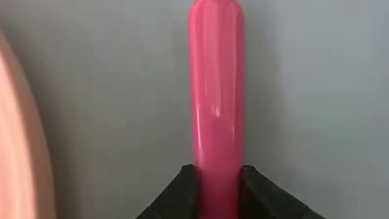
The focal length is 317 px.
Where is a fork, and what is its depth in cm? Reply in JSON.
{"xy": [215, 122], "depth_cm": 10.2}
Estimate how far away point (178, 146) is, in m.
0.13
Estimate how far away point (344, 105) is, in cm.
11.8
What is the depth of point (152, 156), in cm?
13.3
